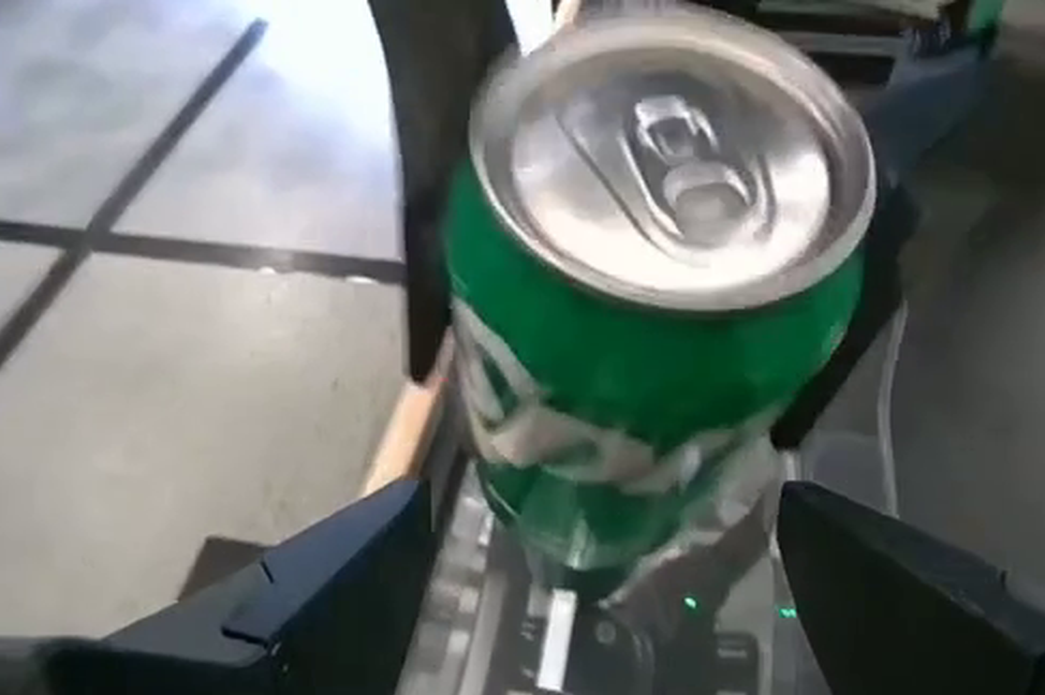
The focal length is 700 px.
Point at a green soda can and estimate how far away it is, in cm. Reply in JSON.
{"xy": [659, 206], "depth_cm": 9.0}
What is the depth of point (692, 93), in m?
0.101
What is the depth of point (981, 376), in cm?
33.5
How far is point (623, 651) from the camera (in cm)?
27.0
